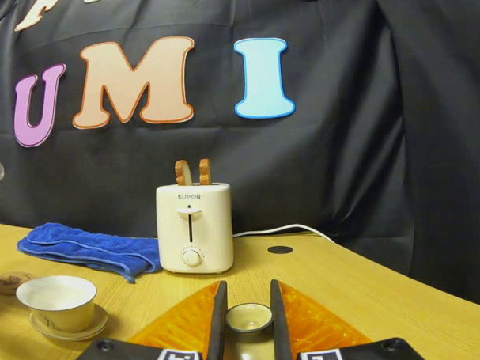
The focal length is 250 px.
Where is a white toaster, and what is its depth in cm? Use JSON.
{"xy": [190, 225], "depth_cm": 40.3}
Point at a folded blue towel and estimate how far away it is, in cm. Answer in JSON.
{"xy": [88, 251], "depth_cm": 39.8}
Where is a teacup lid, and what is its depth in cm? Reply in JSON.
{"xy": [249, 348], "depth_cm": 9.3}
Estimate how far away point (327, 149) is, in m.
0.688
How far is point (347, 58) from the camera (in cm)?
68.6
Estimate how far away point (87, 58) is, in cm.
64.7
